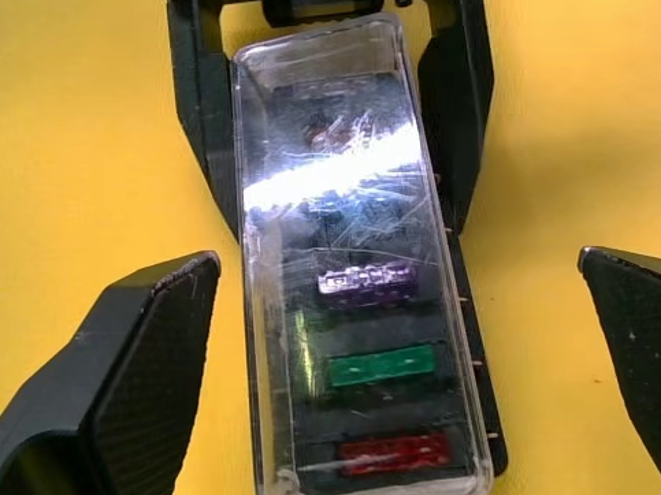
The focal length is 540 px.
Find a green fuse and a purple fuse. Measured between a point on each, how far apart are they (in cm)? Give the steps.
Green fuse: pixel (415, 360), depth ≈ 10.8 cm
Purple fuse: pixel (370, 285), depth ≈ 11.4 cm
Gap across the image ≈ 1.7 cm
Depth gap = 11.4 − 10.8 = 0.6 cm
Straight-line distance = √(gap across the image² + depth gap²) = √(1.7² + 0.6²) = 1.8 cm
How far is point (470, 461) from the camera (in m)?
0.10
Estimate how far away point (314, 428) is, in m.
0.10
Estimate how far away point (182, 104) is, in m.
0.13
